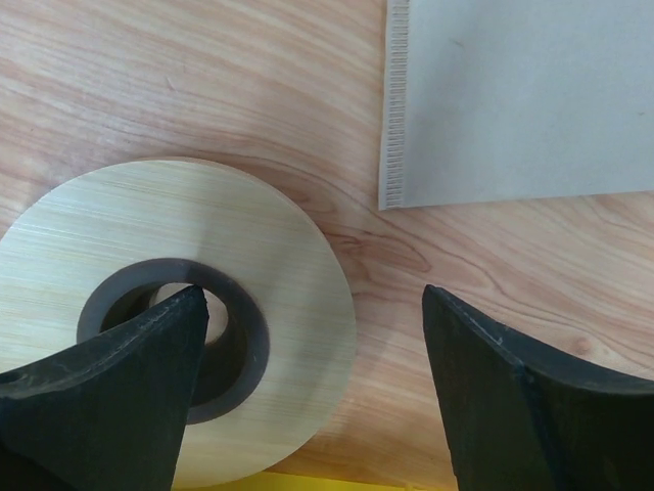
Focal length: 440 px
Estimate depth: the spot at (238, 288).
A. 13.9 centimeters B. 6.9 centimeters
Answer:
A
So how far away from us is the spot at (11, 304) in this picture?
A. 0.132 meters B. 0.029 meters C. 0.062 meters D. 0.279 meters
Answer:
A
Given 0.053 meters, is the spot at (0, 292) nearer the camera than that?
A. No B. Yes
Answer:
A
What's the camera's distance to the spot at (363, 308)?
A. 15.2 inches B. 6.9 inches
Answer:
B
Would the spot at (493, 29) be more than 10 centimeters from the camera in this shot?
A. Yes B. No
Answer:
A
